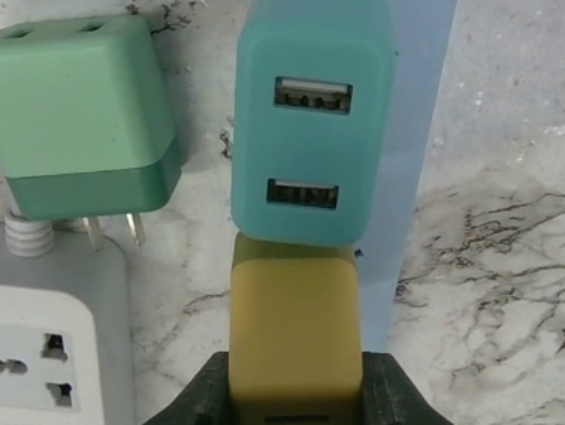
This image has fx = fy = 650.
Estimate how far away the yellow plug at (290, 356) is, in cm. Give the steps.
Physical size ≈ 2.6 cm
Edges: (229, 356), (360, 356)
Size in the image = 360 - 229 = 131 px
Distance from the camera = focal length · physical size / size in the image = 650 · 2.6 / 131 = 12.9 cm
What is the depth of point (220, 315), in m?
0.222
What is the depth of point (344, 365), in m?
0.127
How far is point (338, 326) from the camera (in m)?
0.129
